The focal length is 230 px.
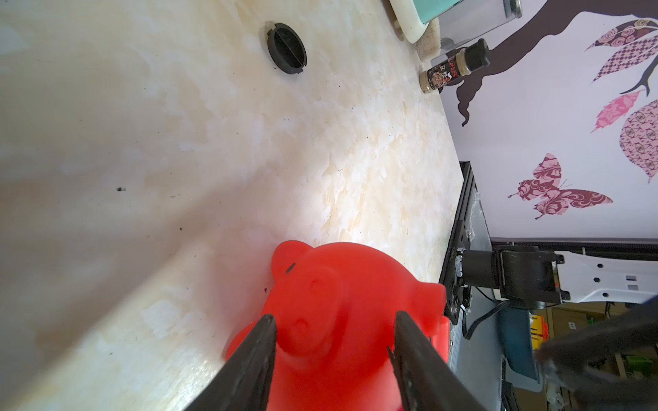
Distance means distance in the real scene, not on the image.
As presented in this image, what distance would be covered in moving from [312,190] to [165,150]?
0.359ft

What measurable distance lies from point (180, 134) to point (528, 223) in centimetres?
85.2

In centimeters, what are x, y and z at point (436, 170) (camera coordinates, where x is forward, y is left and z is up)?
(45.0, -20.6, 4.8)

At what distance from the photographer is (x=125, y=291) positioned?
0.11 meters

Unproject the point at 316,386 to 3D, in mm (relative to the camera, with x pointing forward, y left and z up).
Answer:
(91, 6, -70)

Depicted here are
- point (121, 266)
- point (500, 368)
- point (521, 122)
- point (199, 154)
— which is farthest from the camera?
point (500, 368)

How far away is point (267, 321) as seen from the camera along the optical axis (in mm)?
88

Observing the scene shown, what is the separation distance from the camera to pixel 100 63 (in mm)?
111

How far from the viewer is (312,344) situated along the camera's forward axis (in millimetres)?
91

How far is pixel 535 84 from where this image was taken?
0.49 m

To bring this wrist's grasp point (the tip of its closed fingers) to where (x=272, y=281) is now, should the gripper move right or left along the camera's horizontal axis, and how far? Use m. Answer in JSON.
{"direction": "left", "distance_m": 0.042}

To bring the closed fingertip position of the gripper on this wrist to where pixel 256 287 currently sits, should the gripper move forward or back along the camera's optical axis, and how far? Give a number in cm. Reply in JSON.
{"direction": "forward", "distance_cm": 6.2}

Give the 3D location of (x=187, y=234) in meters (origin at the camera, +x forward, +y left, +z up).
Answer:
(0.131, 0.081, -0.020)

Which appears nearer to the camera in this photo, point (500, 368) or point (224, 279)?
point (224, 279)

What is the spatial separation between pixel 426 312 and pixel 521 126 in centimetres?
63.1

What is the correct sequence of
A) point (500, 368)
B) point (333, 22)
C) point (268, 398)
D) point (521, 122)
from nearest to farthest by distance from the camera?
point (268, 398) → point (333, 22) → point (521, 122) → point (500, 368)

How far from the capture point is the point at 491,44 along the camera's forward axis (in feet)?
1.62

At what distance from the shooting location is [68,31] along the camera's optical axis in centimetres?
10.4

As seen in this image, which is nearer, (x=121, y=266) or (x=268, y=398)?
(x=268, y=398)

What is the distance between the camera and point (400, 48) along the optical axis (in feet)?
1.25

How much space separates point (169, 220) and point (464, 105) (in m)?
0.66

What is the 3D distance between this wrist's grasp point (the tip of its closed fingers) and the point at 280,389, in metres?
0.03

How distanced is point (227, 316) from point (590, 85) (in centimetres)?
70.9

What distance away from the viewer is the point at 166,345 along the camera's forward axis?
11.9 cm

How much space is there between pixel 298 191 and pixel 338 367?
12.7cm

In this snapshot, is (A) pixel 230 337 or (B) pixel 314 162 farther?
(B) pixel 314 162

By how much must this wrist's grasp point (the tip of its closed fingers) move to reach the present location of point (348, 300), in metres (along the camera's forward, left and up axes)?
(0.007, -0.008, 0.007)
